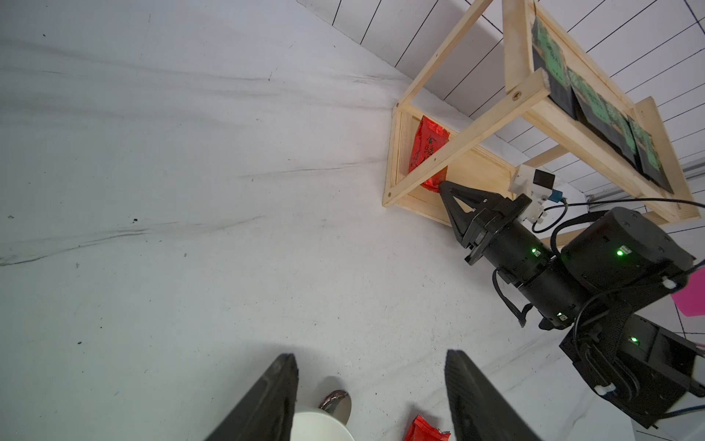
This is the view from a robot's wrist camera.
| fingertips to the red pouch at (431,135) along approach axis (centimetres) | 35.7 |
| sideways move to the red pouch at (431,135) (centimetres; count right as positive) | 11.1 |
